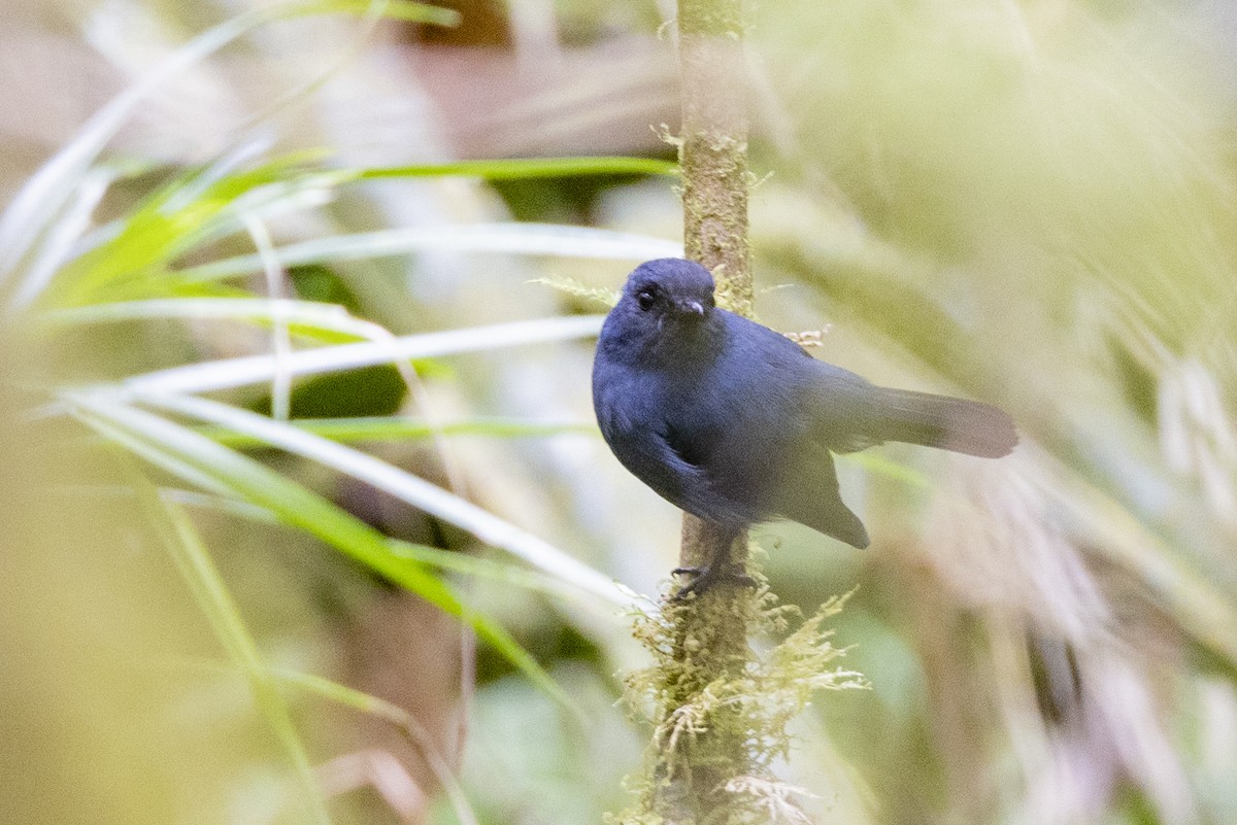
[request] closer one? the long grass blade at [298, 515] / the white grass blade at [456, 242]
[reply] the long grass blade
[request] Estimate how far the long grass blade at [298, 515] lies from the white grass blade at [456, 242] in the physical scene. (in inches) A rough figure will do.
[reply] 5 in
[request] How far is the bird at [753, 414] from me, looking through this camera? (in inches) A rough figure will do.
[reply] 12 in
[request] Which one's further back, point [292, 603] or point [1101, 399]?
[reply] point [292, 603]
[request] Can you measure point [977, 277] to the bird at [753, 414]? (in inches) A rough figure will do.
[reply] 6 in
[request] Given 9 in, is point [977, 277] nearer the camera than that? Answer yes or no.
[reply] no
